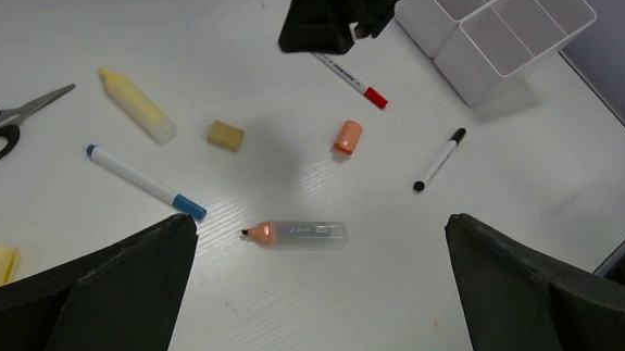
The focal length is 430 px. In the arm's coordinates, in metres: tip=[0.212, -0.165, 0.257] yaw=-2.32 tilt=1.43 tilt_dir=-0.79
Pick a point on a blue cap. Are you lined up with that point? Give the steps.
Blue cap: pixel (183, 204)
Where the gripper would land, going straight down: (241, 339)
Offset right in the image ≈ -0.066 m
Offset up in the image ≈ 0.112 m
Image right, in the arm's axes = (cos(yaw), sin(yaw)) = (cos(-2.32), sin(-2.32)) = (-0.681, -0.732)
Image up, in the arm's axes = (-sin(yaw), cos(yaw)) = (0.732, -0.681)
Move = offset right × image right + offset up × image up = -0.066 × (-0.681, -0.732) + 0.112 × (0.732, -0.681) = (0.127, -0.028) m
New position = tip + move = (0.212, -0.165) + (0.127, -0.028) = (0.339, -0.193) m
Length of the move = √(0.127² + (-0.028)²) = 0.130 m
Lined up (within 0.02 m)? 0.130 ≥ 0.02, so no
